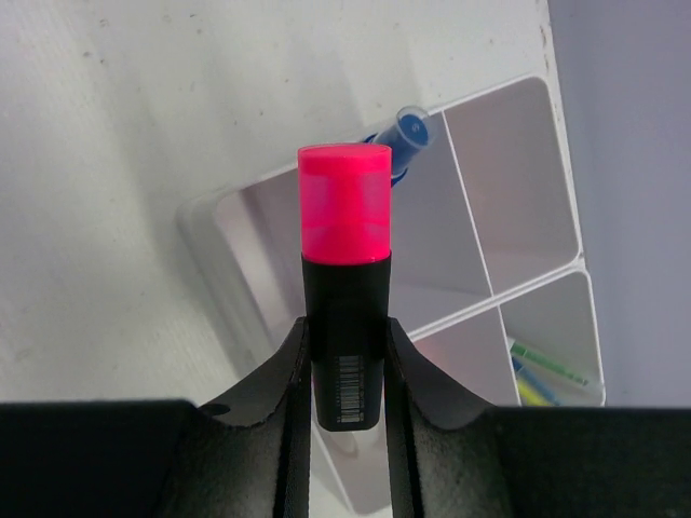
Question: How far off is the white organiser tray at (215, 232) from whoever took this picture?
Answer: About 0.18 m.

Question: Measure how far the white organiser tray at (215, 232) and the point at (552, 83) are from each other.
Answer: About 0.39 m.

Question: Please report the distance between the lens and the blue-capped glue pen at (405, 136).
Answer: About 0.15 m.

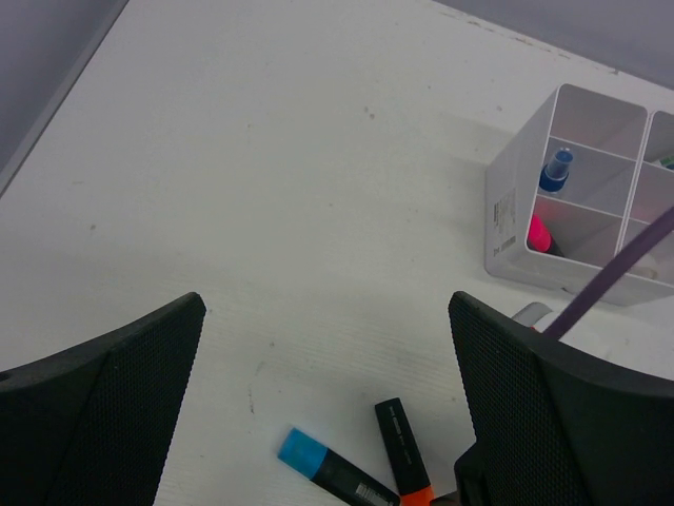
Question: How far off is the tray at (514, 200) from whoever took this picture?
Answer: About 0.40 m.

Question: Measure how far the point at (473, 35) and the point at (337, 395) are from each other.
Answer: About 0.52 m.

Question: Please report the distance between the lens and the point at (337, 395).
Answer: About 0.36 m.

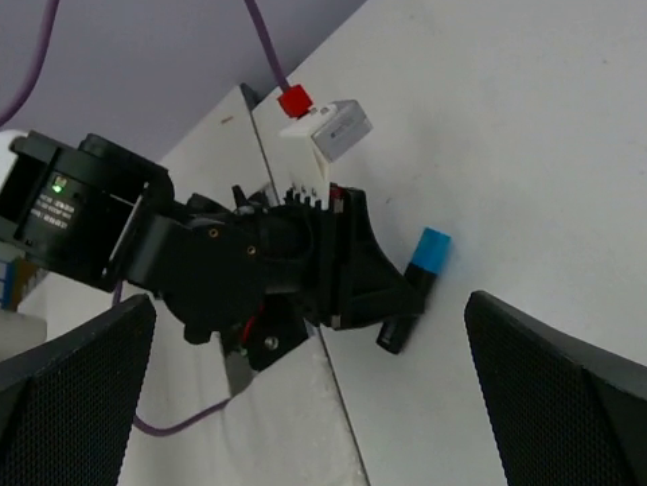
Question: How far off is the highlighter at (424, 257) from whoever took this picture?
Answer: About 0.42 m.

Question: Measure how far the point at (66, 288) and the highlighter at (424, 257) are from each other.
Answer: About 0.66 m.

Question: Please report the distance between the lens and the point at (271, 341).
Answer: About 0.52 m.

